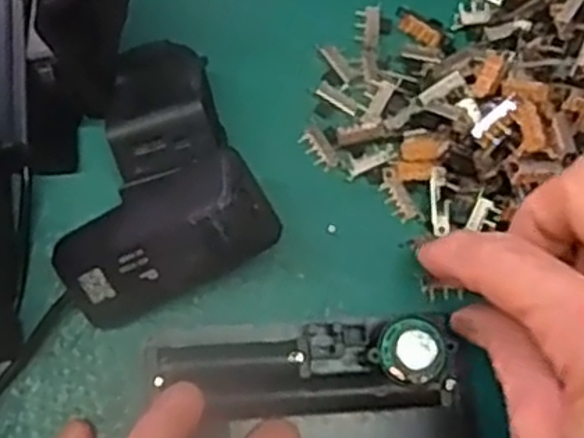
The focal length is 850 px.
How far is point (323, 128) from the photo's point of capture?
12.02 inches

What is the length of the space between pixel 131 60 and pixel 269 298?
0.093 m

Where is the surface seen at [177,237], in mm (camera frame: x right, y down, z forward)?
(-33, 5, 241)

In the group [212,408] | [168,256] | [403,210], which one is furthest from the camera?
[403,210]

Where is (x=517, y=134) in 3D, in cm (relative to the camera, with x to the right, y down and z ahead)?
(7.4, -2.8, 29.3)

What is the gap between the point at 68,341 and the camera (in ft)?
0.917

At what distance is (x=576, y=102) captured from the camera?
0.291 metres

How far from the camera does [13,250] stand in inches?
10.89

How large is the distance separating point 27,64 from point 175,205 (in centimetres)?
6.8

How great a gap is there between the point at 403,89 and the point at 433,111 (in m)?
0.014

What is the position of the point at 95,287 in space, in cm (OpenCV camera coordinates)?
(-6.1, 2.1, 25.9)

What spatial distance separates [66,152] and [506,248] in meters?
0.151

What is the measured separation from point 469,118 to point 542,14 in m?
0.049

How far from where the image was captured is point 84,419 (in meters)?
0.275

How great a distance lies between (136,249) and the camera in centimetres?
24.7

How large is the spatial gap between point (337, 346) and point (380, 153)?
7.0cm

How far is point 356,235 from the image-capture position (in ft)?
0.985

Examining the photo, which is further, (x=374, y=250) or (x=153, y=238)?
(x=374, y=250)

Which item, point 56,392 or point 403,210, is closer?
point 56,392

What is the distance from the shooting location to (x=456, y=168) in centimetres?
29.6

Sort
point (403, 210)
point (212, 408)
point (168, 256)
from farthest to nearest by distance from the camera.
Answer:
point (403, 210) > point (212, 408) > point (168, 256)

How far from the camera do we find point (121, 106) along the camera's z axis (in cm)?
27.4

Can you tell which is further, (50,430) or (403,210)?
(403,210)
